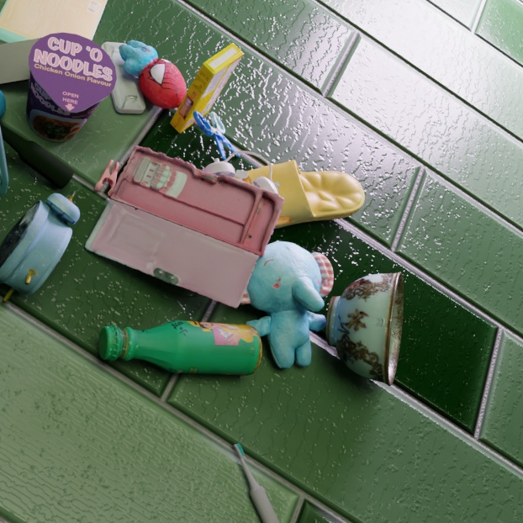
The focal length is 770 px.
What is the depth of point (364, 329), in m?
1.052
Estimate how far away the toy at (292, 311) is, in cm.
108.4
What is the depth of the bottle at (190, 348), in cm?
100.3
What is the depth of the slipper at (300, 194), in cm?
120.1
